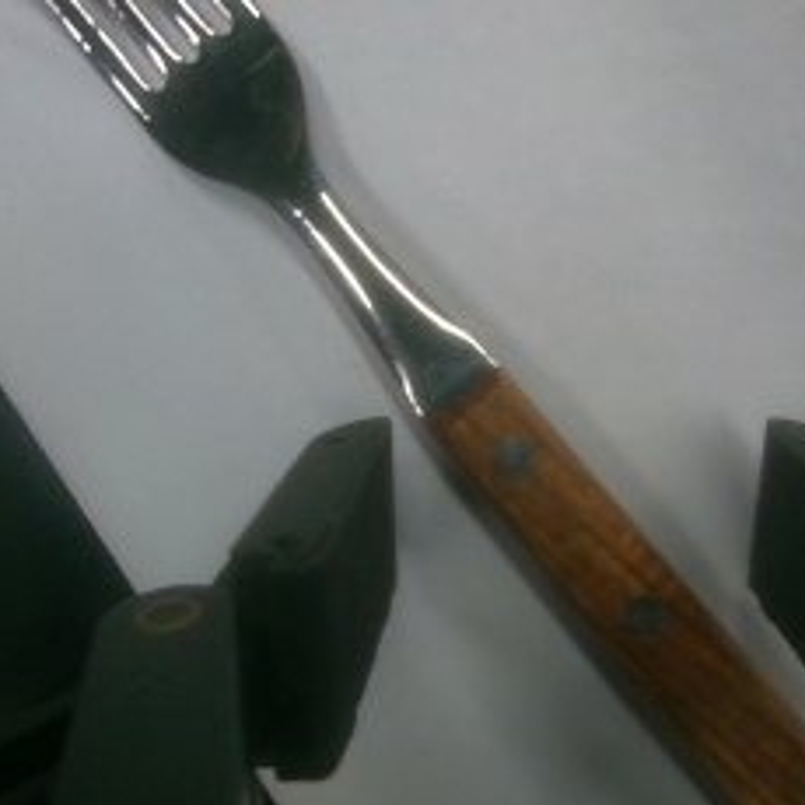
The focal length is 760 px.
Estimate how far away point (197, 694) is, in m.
0.054
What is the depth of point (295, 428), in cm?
11.9
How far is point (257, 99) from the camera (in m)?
0.115
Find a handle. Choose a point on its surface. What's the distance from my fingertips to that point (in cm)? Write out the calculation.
Where the fingertips would meet: at (566, 464), depth: about 11.2 cm
Handle: at (771, 778), depth: about 9.0 cm
Ahead = object depth - fingertip depth = 9.0 - 11.2 = -2.2 cm
Right of the fingertips: about 2.3 cm
Down from the fingertips: about 3.6 cm
Distance = sqrt(ahead^2 + right^2 + down^2) = sqrt((-2.2)^2 + 2.3^2 + 3.6^2) = 4.8 cm
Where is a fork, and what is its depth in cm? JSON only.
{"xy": [190, 57], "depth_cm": 11.4}
